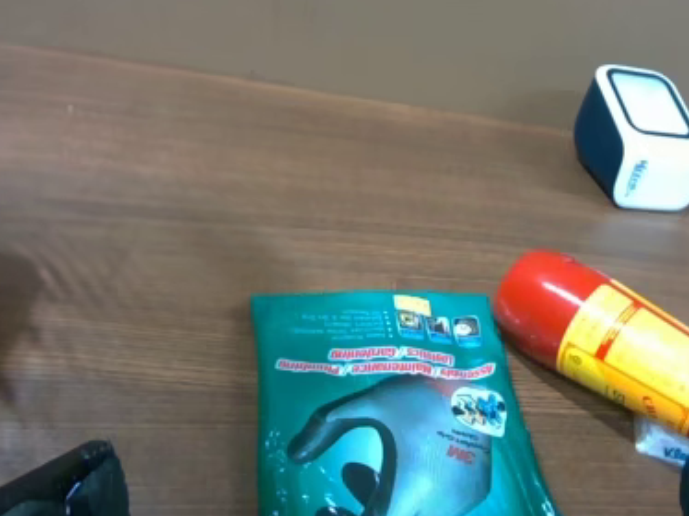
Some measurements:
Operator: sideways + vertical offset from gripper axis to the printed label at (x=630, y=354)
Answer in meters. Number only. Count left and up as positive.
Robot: (-0.107, -0.100)
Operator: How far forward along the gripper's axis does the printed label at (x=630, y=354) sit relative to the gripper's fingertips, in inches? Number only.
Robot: 6.9
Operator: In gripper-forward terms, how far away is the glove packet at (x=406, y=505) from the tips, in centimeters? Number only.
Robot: 10.4
